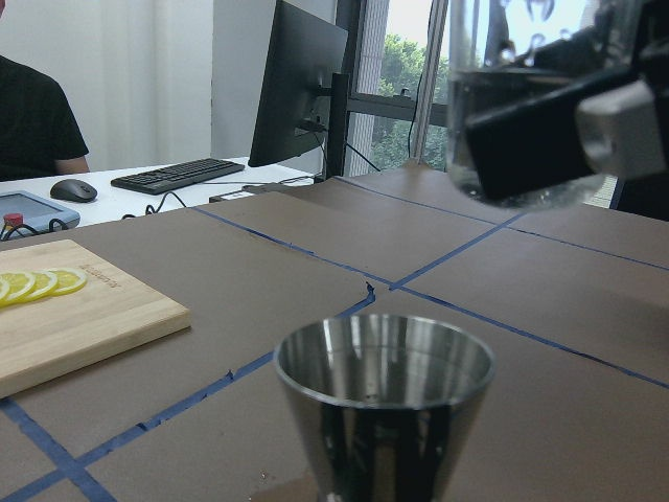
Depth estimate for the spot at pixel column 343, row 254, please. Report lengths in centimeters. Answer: The camera is 68.0 cm from the spot at pixel column 343, row 254.
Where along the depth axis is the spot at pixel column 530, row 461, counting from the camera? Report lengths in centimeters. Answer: Maybe 33.7 cm.
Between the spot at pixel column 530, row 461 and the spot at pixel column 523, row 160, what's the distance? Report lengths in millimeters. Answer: Estimated: 292 mm.
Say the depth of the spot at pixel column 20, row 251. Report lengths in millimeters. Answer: Its depth is about 533 mm.
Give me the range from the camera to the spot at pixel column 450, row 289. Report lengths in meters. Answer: Approximately 0.606 m.
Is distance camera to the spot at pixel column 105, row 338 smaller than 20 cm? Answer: no
